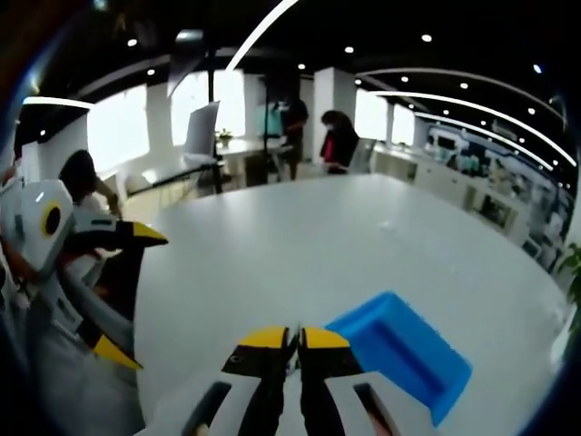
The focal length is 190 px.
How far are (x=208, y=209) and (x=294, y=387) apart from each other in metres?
0.54

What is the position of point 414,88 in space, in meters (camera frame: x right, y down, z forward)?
(2.847, -3.371, 2.874)

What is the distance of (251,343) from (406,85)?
17.248 feet

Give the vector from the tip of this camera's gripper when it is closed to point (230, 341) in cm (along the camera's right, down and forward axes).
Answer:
(-8.6, 8.2, 8.9)

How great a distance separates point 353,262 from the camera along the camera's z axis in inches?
14.12

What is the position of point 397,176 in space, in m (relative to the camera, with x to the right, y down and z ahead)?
(1.785, -0.953, 2.863)

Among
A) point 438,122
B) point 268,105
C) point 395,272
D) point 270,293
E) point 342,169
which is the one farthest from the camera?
point 438,122

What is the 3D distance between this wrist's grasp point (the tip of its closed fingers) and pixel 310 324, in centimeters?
13.8

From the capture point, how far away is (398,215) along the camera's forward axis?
553mm

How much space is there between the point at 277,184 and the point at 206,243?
0.45m

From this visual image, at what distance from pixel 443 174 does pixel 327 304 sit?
2469 mm

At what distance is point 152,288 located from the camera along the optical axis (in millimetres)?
273

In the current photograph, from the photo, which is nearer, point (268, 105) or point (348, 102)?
point (268, 105)

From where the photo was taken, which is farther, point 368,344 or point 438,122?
point 438,122

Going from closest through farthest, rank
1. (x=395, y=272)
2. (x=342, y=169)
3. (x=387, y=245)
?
(x=395, y=272) < (x=387, y=245) < (x=342, y=169)

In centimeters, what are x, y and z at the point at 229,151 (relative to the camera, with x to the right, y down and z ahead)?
(-67.6, -85.9, 183.8)

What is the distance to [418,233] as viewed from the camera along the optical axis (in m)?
0.46

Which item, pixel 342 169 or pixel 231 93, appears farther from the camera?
pixel 231 93

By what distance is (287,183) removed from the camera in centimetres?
79.3

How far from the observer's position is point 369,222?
0.51 m

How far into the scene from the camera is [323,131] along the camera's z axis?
3406 millimetres

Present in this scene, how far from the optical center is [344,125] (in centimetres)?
162.4

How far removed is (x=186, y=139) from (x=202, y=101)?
127.10 inches

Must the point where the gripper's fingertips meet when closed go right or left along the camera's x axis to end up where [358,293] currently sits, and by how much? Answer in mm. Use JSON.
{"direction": "right", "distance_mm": 102}

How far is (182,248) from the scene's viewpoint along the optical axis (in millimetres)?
383

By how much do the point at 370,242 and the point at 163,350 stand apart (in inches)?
17.81

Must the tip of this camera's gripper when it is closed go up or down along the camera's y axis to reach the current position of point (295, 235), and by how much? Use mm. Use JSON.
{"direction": "up", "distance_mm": 54}
